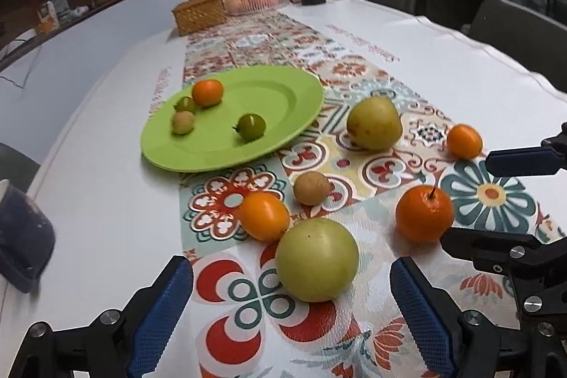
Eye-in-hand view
Suppose the stem at <432, 193> gets carried past the green apple at <317, 258> to its far side. Would it go left or right across the image?
left
In photo terms, if a rope tied to the pale round fruit at <182, 122> is pulled rightwards, does the pale round fruit at <182, 122> move away from the centre or toward the centre?
toward the centre
